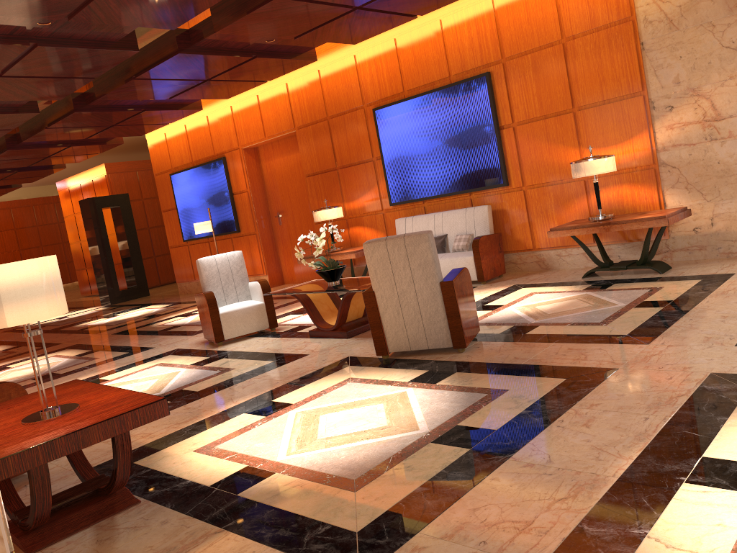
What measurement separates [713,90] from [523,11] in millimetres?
2355

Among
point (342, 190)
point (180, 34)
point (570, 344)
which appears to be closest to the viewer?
point (570, 344)

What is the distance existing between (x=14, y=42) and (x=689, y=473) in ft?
20.9

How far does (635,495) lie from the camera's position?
93.2 inches

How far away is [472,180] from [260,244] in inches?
193

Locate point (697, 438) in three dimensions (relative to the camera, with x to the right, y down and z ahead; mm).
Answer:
(1407, 801, 2732)

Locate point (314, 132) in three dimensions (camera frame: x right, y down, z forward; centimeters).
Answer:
(-88, -192, 1036)

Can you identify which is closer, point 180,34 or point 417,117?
point 180,34

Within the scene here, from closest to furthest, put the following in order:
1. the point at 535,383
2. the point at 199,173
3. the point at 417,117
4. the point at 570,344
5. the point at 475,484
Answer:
the point at 475,484, the point at 535,383, the point at 570,344, the point at 417,117, the point at 199,173

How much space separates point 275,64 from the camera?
854 cm

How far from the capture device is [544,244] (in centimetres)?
797

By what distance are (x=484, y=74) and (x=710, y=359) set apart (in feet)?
17.2

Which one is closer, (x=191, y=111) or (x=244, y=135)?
(x=191, y=111)

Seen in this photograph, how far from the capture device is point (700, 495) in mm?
2287

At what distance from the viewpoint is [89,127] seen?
1046 cm

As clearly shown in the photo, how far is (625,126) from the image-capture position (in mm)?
7057

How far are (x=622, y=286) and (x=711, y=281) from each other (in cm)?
79

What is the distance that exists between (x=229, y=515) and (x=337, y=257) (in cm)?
651

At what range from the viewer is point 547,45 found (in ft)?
24.7

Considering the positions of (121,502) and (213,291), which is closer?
(121,502)

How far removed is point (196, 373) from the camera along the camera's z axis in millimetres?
5816

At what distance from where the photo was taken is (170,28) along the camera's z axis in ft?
20.6

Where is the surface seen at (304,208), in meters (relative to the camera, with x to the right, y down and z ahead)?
(-1.15, -0.76, 11.40)
